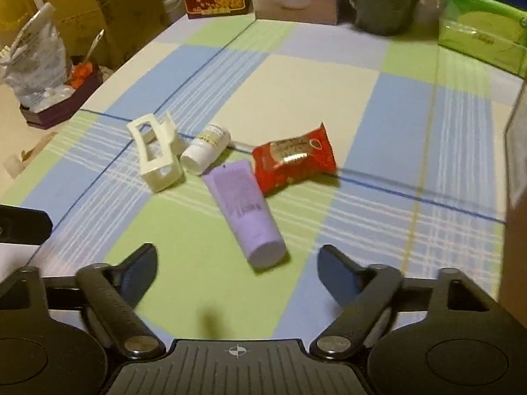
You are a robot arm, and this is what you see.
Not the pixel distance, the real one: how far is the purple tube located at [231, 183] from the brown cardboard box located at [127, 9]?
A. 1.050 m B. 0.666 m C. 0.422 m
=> A
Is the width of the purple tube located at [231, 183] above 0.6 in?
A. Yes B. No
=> A
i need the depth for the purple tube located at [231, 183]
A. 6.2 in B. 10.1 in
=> B
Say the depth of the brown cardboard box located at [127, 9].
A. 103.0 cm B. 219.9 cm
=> A
